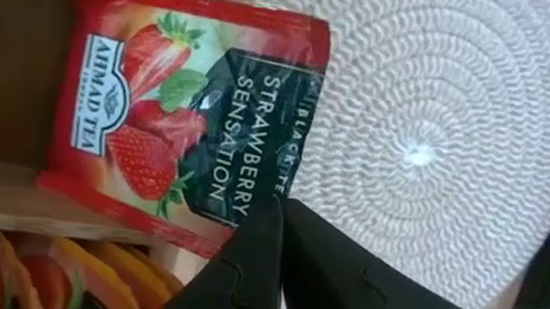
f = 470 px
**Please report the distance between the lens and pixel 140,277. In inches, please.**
4.9 inches

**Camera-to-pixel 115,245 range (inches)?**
5.1 inches

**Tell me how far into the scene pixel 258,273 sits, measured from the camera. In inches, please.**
2.8 inches

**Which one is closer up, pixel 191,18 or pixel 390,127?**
pixel 191,18

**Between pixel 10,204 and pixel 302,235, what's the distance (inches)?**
3.3 inches

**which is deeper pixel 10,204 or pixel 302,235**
pixel 10,204

